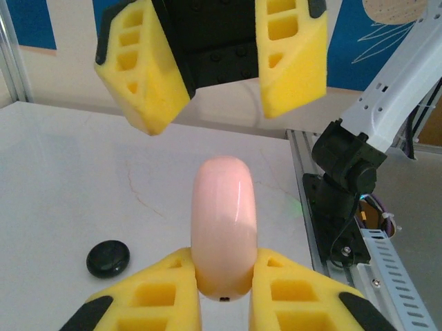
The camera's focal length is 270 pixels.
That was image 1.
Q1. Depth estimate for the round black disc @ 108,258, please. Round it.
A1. 32 centimetres

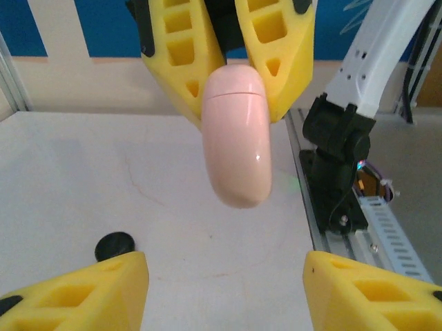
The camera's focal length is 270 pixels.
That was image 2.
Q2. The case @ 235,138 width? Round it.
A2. 2 centimetres

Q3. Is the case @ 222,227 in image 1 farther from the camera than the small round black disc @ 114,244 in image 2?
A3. no

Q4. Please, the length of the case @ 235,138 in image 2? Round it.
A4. 4 centimetres

